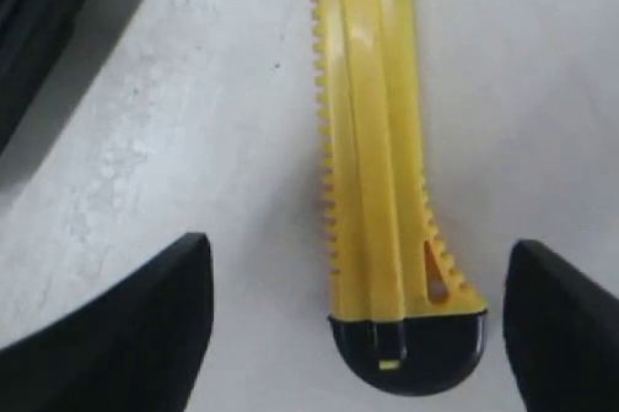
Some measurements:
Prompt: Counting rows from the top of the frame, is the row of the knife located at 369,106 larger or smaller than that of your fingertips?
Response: The row number is smaller for the knife located at 369,106.

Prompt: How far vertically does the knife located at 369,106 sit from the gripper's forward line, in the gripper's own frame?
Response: Roughly 31 millimeters up.

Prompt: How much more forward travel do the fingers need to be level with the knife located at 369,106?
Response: 30 millimeters forward.

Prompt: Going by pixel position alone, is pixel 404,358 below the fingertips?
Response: Yes.

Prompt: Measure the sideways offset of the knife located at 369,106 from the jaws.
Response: 5 millimeters right, more or less.

